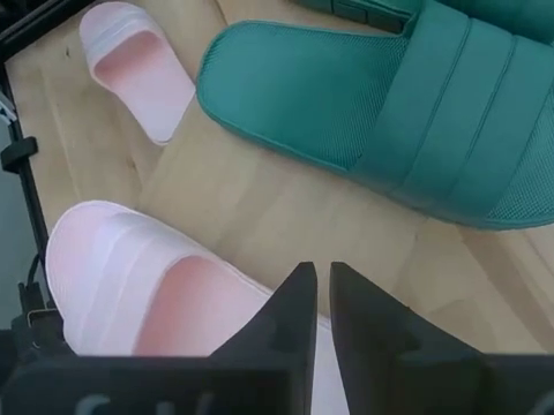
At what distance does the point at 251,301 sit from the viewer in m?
0.224

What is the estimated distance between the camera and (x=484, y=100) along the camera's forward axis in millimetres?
178

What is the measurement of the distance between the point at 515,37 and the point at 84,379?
227 millimetres

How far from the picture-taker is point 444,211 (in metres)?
0.202

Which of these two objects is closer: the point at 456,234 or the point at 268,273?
the point at 268,273

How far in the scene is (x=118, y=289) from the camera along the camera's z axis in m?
0.220

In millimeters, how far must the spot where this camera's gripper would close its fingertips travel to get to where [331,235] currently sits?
138

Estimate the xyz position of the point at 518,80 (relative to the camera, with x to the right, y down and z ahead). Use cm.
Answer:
(11.8, -6.2, 17.7)

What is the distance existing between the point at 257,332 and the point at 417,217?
19.1cm

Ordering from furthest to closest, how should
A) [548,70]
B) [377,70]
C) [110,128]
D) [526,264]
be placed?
[110,128] → [526,264] → [377,70] → [548,70]

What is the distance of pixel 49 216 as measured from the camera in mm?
507

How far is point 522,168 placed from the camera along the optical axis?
184 mm

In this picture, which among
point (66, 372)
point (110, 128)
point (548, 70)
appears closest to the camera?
point (66, 372)

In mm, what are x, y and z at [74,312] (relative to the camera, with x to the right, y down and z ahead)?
(-126, 66, 237)

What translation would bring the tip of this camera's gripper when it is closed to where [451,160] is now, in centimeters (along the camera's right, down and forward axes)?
(7.2, -4.2, 7.3)

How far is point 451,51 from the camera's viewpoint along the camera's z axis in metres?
0.183

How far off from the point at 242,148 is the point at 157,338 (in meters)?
0.141

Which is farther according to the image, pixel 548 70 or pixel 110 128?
pixel 110 128

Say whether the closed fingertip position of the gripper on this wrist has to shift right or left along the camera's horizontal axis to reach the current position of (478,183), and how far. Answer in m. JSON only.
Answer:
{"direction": "right", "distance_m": 0.087}

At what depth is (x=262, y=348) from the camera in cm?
5.9

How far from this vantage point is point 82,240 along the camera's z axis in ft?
0.817

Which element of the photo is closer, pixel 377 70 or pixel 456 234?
pixel 377 70

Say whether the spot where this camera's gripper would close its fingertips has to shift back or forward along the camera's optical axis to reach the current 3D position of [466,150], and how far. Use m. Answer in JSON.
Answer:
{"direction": "forward", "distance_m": 0.071}

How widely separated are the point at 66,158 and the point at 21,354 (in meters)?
0.250

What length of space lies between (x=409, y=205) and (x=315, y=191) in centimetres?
6.3

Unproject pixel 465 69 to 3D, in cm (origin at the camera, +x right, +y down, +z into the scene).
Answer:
(9.3, -6.8, 18.0)

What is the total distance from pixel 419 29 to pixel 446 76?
0.029 m
